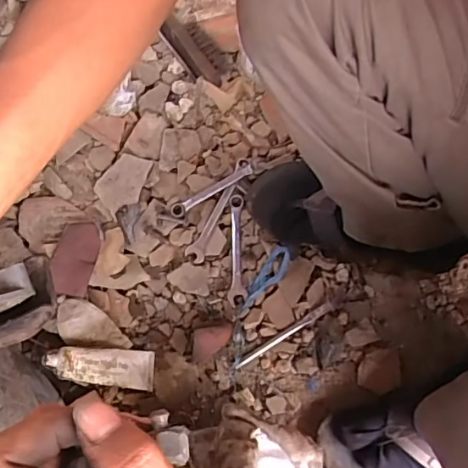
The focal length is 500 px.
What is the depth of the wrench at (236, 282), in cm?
64.1
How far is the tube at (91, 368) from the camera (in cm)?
58.3
